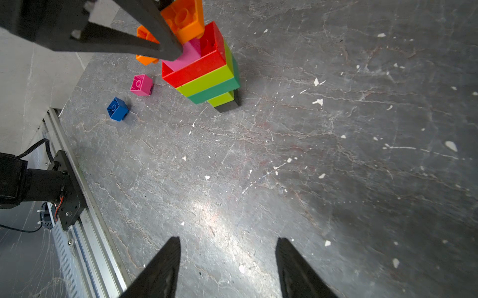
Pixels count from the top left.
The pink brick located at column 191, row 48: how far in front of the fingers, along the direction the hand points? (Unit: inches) approx. 4.0 inches
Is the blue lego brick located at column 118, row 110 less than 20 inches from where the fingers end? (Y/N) Y
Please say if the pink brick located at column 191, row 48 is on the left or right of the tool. left
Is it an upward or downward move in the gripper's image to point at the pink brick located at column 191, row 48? up
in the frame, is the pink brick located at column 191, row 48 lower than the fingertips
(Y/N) N
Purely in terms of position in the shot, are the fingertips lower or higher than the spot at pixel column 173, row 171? lower
